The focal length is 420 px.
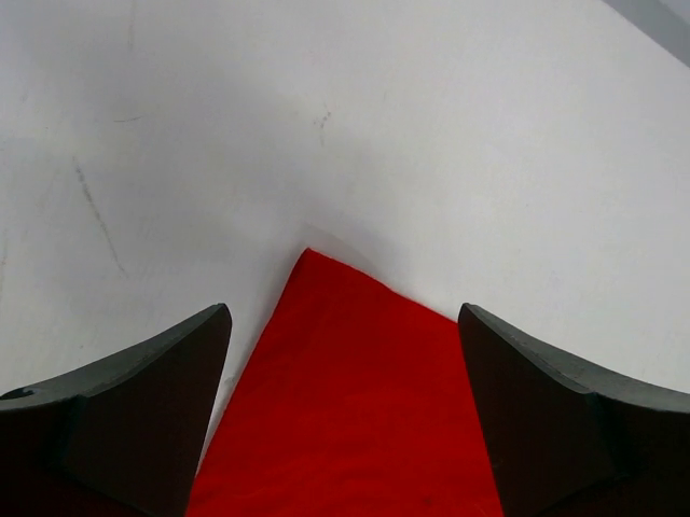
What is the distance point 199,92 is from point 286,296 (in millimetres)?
85

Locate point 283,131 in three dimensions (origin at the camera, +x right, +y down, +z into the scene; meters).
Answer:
(-0.022, -0.053, 0.168)

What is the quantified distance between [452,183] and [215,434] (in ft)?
0.488

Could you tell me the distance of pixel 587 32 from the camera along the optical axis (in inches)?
7.72

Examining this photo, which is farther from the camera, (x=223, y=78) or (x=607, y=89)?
(x=607, y=89)

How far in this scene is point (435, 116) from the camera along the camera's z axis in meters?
0.183

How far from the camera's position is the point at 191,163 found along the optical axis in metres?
0.161

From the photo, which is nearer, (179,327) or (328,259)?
(179,327)

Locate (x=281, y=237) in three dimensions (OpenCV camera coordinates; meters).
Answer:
(-0.023, -0.012, 0.173)

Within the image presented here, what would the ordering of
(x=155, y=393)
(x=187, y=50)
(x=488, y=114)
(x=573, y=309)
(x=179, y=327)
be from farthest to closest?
(x=573, y=309) → (x=488, y=114) → (x=187, y=50) → (x=179, y=327) → (x=155, y=393)

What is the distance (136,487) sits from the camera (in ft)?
0.284

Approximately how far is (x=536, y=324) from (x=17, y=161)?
22.9cm

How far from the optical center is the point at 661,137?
0.700 ft

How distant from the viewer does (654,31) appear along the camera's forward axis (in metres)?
0.204

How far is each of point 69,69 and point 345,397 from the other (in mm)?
165

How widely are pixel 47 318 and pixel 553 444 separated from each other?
167 mm

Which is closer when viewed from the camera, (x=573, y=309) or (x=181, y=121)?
(x=181, y=121)

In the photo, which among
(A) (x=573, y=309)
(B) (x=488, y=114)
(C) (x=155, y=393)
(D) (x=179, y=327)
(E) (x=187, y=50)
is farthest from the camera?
(A) (x=573, y=309)

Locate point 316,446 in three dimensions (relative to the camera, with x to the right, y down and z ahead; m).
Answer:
(-0.010, 0.080, 0.189)

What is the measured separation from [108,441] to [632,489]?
8.7cm

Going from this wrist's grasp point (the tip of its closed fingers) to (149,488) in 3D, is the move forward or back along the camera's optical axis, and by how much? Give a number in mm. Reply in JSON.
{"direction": "back", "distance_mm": 58}

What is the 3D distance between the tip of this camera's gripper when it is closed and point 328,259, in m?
0.036

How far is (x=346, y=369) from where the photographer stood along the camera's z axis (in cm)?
18.7

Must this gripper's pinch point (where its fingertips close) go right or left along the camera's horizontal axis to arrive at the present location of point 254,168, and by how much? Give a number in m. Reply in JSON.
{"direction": "left", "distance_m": 0.031}

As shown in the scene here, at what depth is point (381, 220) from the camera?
18.3 cm

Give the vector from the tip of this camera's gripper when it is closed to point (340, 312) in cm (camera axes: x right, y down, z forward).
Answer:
(0.2, 0.3, 3.3)

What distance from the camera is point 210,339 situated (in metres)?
0.131
